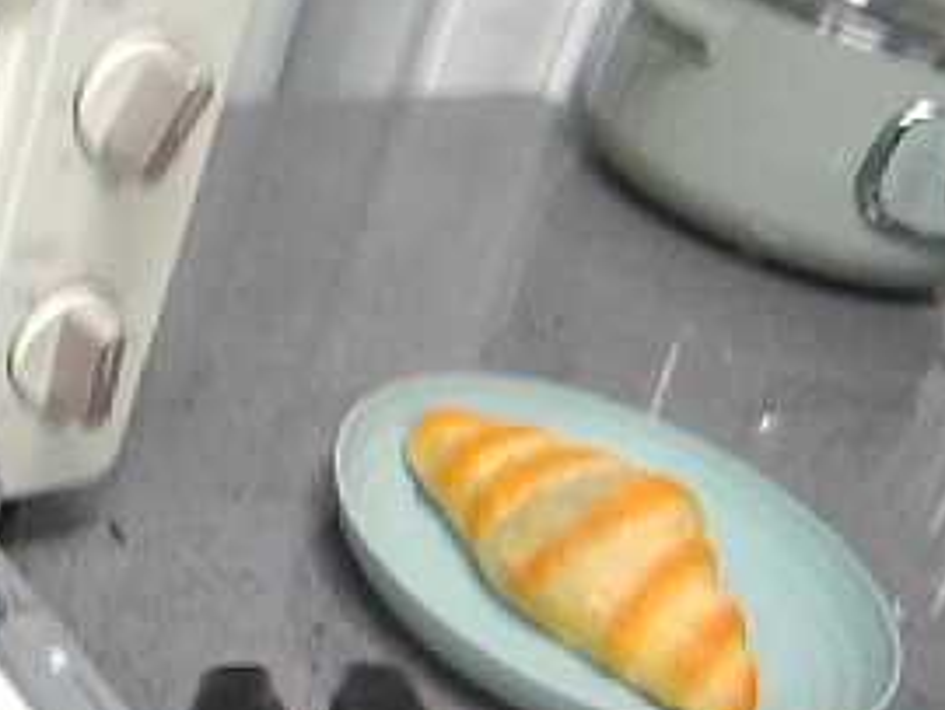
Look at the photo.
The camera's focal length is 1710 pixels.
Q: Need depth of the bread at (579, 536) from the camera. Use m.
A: approximately 0.547 m
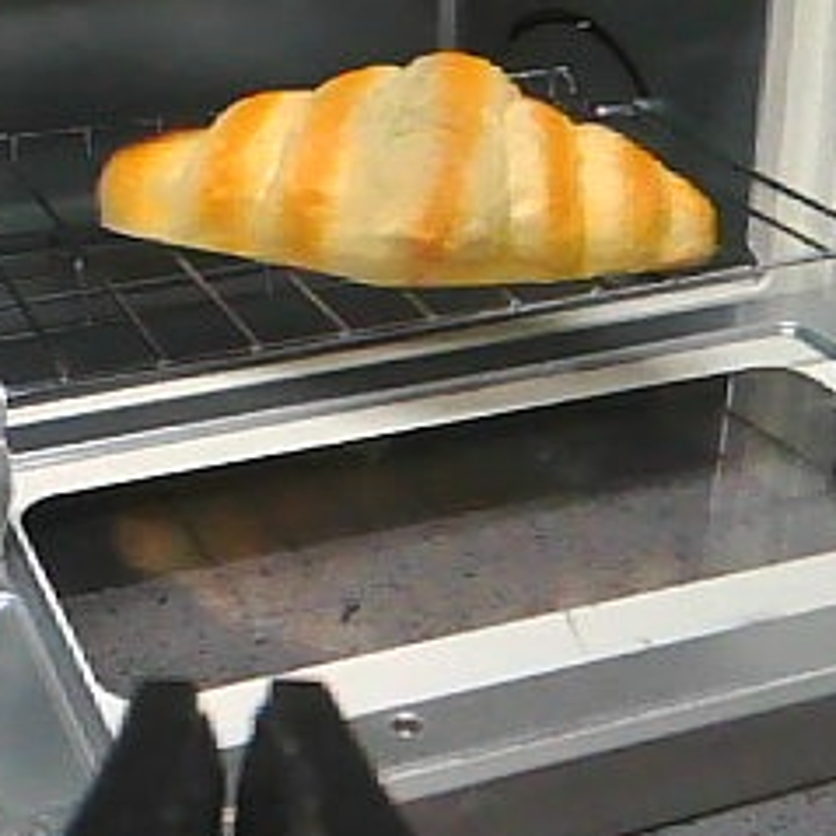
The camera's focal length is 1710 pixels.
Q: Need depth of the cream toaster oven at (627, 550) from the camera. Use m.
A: approximately 0.444 m
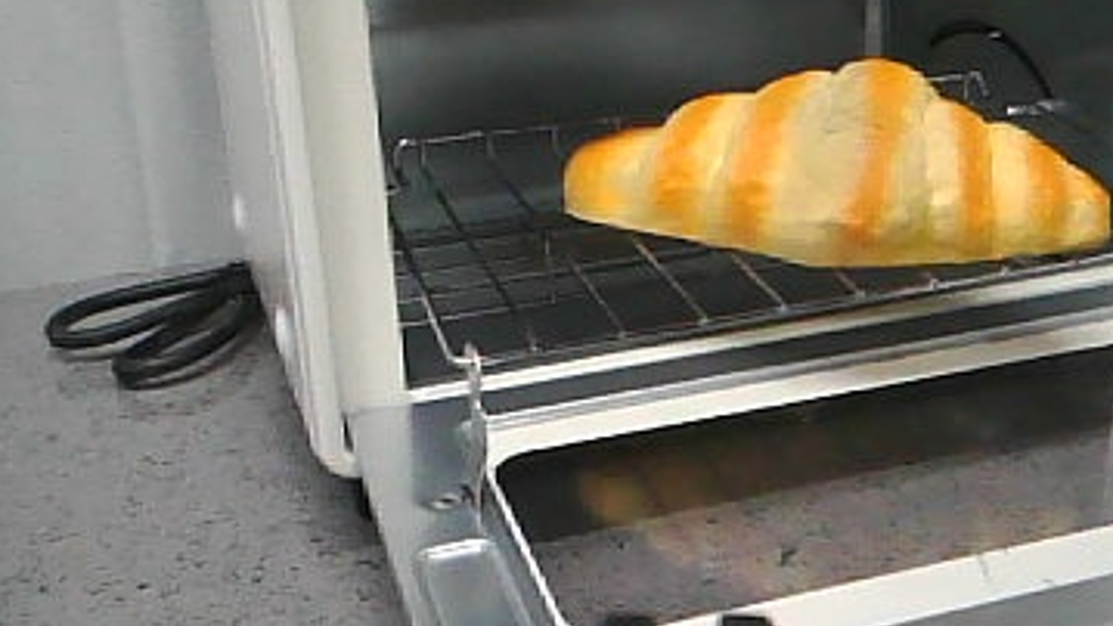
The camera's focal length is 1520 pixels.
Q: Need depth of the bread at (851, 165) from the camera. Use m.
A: approximately 0.408 m
